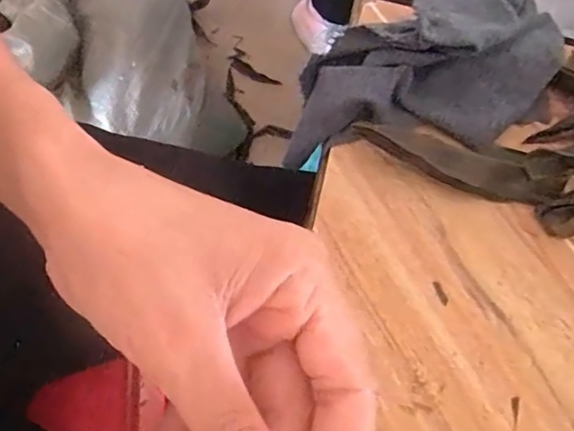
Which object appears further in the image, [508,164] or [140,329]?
[508,164]

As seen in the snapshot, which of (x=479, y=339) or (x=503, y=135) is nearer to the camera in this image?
(x=479, y=339)

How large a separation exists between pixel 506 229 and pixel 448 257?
35mm

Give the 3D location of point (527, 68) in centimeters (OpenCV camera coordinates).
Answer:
(12.7, -8.1, 31.5)

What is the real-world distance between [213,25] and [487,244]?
0.875 m

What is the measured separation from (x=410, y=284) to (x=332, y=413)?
14.2 cm

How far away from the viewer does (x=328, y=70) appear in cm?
30.8

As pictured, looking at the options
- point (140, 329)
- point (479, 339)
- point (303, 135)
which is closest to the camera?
point (140, 329)

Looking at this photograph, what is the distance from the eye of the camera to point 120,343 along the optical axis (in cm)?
14.8

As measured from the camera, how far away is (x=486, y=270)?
0.303 m

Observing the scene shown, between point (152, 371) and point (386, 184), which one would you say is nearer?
point (152, 371)

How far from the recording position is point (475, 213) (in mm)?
311

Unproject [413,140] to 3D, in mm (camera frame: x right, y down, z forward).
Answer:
(63, -40, 295)

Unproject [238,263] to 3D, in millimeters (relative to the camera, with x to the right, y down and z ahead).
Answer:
(-15, 13, 158)

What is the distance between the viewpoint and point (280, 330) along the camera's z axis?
17.0 cm

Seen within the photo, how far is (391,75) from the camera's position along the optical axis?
0.981ft

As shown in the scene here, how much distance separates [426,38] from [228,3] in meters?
0.887

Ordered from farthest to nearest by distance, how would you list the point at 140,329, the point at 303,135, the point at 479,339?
the point at 303,135 > the point at 479,339 > the point at 140,329

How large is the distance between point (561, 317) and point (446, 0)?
0.556 feet

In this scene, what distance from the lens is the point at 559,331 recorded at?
0.984 feet

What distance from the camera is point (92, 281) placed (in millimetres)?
147

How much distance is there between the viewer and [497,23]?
301 mm

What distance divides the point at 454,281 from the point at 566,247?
6.2 cm
